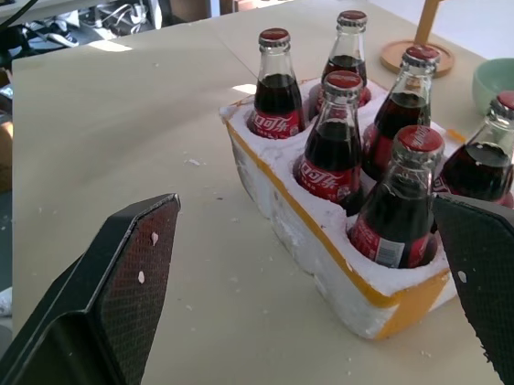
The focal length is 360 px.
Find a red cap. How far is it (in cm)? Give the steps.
Location: (417, 137)
Edges: (397, 139), (442, 139)
Apparent size = 442 - 397 = 45 px
Actual size ≈ 2.6 cm
Distance from the camera = focal length × actual size / apparent size = 360 × 2.6 / 45 = 20.8 cm
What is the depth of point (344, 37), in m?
0.347
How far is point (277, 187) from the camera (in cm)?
31.2
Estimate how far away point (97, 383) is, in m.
0.062
